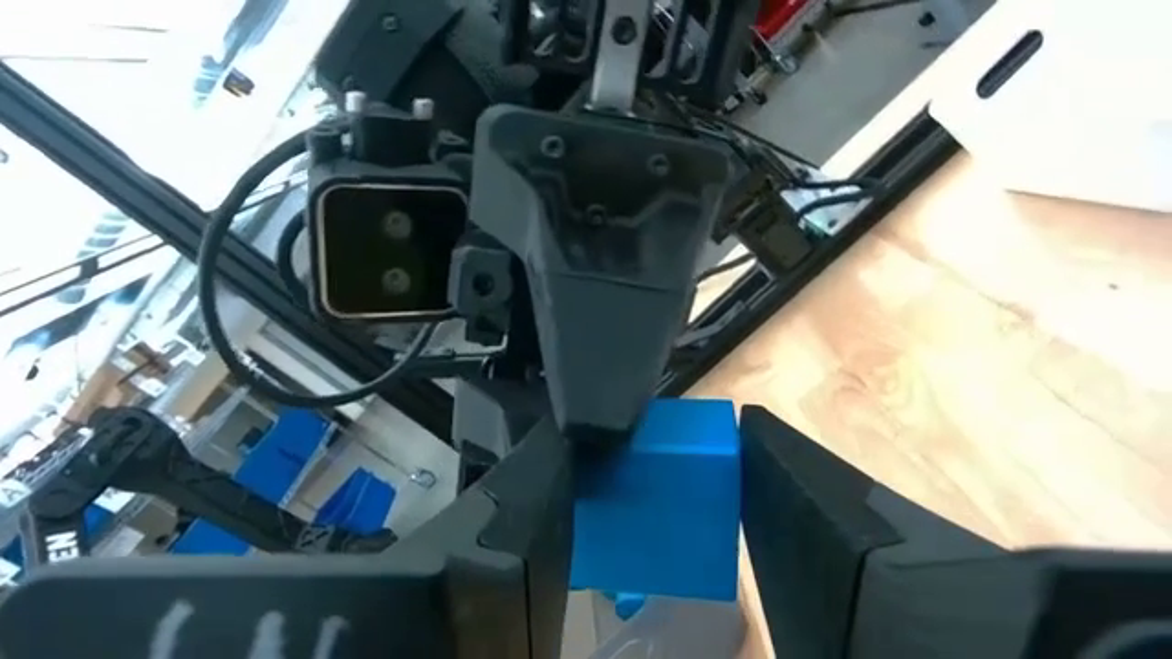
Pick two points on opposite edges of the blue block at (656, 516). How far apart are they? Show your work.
Actual span ≈ 3.4 cm
Endpoints: (653, 593), (661, 399)
Span in the image = sqrt((661 - 653)^2 + (593 - 399)^2) = 194 px
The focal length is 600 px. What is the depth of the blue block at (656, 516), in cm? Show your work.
Depth = focal length * actual span / span in the image = 600 * 3.4 / 194 = 10.5 cm
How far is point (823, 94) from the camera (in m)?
3.130
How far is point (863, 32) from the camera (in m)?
3.251
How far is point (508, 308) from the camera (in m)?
0.182
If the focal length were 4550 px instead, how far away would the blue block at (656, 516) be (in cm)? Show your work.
Depth = focal length * actual span / span in the image = 4550 * 3.4 / 194 = 79.7 cm
